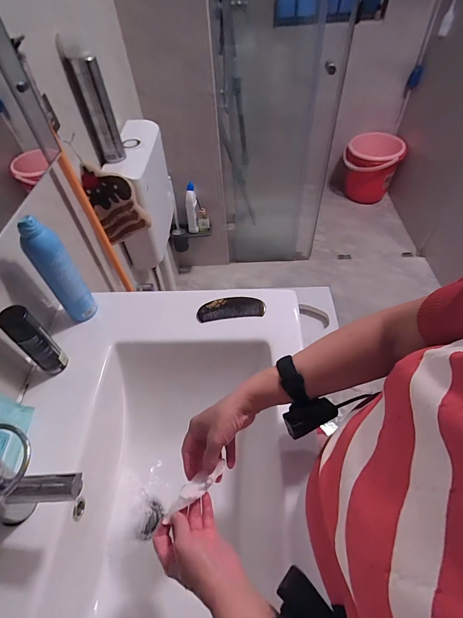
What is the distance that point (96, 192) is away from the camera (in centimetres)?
81.7

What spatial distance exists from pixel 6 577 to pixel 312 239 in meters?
1.88

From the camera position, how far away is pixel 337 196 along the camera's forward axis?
2.00 m

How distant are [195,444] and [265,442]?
23.8cm

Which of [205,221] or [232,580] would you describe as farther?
[205,221]

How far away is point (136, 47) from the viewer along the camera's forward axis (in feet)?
3.57

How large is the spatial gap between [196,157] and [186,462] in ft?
4.20

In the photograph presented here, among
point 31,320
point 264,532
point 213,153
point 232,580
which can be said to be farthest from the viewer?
point 213,153

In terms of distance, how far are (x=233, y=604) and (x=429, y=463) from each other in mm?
270

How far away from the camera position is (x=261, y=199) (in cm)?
220.1

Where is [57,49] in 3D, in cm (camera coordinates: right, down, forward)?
(-38.6, -57.7, 70.9)

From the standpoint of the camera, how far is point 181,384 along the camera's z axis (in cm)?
66.9

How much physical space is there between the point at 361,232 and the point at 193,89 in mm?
1215

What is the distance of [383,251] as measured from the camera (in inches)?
72.34

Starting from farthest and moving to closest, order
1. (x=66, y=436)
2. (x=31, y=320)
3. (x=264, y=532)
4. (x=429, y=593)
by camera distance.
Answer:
(x=66, y=436), (x=264, y=532), (x=31, y=320), (x=429, y=593)

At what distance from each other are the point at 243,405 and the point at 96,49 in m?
1.30

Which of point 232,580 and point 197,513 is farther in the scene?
point 197,513

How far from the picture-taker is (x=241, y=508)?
589 millimetres

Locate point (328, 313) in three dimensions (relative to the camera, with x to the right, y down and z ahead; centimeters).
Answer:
(50.7, 2.4, 166.8)

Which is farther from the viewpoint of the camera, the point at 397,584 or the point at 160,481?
the point at 160,481

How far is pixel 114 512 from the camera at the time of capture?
613mm

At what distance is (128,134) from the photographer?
105.7cm

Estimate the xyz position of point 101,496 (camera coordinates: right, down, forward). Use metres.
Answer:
(-0.254, 0.365, 0.620)
